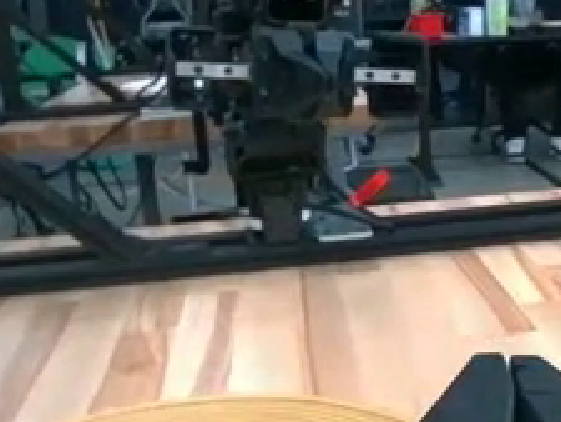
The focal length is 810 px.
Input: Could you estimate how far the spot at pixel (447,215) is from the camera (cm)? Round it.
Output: ~82 centimeters
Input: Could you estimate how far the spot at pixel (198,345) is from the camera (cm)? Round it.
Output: ~62 centimeters
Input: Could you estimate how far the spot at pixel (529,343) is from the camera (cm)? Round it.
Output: ~55 centimeters
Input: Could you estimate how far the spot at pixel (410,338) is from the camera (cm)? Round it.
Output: ~58 centimeters
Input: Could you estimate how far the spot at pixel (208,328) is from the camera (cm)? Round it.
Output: ~65 centimeters
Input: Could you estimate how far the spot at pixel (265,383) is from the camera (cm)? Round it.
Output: ~54 centimeters
